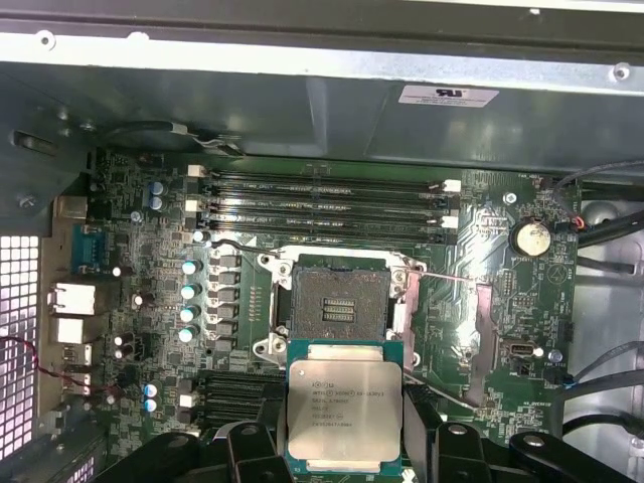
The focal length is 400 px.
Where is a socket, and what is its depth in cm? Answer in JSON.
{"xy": [341, 303], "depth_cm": 24.3}
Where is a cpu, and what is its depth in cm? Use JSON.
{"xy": [344, 413], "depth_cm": 14.6}
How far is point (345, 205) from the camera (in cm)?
24.4
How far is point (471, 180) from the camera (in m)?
0.243
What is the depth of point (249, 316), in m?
0.248
